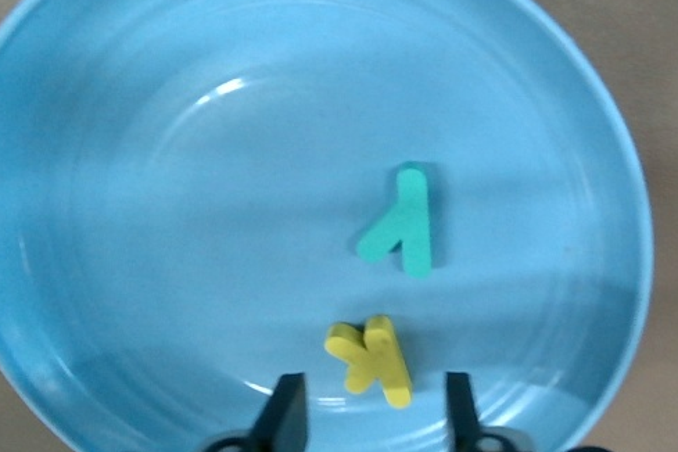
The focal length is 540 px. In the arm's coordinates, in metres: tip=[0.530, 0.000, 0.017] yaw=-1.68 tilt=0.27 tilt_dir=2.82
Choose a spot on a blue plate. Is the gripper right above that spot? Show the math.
Blue plate: at (100, 136)
Spot straight below the gripper: (380, 373)
Gap right in the picture: about -0.078 m
Gap up in the picture: about 0.080 m
Picture right, in the arm's axes = (cos(yaw), sin(yaw)) = (cos(-1.68), sin(-1.68)) = (-0.109, -0.994)
Picture up, in the arm's axes = (-sin(yaw), cos(yaw)) = (0.994, -0.109)
Move = gap right * picture right + gap up * picture up = -0.078 * (-0.109, -0.994) + 0.080 * (0.994, -0.109) = (0.088, 0.069) m
Target = tip + move = (0.530, 0.000) + (0.088, 0.069) = (0.618, 0.069) m
Distance to move = sqrt(0.088^2 + 0.069^2) = 0.112 m
Lined up (within 0.02 m)? 0.112 >= 0.02, so no
